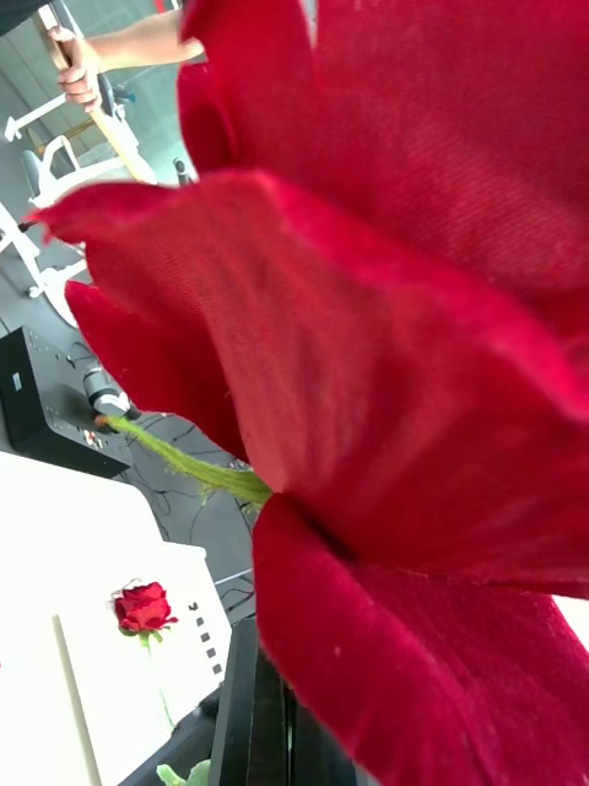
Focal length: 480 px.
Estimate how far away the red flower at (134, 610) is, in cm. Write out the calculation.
True size ≈ 7.7 cm
Edges: (117, 615), (167, 603)
Apparent size = √((167 − 117)² + (615 − 603)²) = 51 px
Distance from the camera = focal length × true size / apparent size = 480 × 7.7 / 51 = 72.5 cm
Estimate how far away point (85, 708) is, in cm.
52.9
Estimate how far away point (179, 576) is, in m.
0.819
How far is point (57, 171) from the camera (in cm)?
263.6
